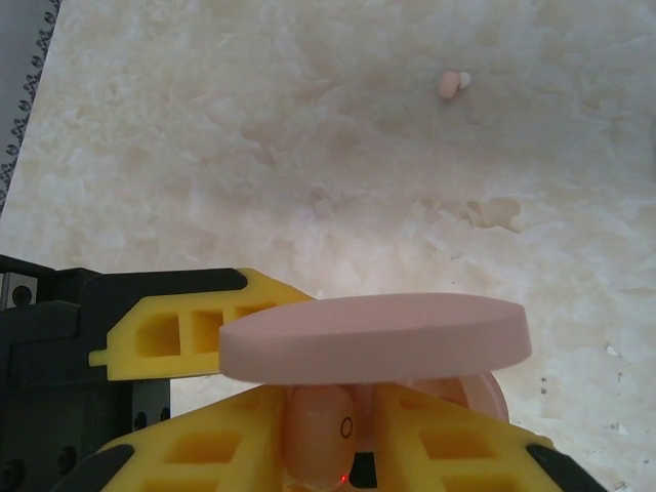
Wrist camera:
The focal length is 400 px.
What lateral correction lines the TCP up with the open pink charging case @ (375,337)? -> 0.6 centimeters to the right
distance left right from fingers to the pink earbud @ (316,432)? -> 0.3 centimeters to the left
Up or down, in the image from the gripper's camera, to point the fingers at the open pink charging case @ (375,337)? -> up
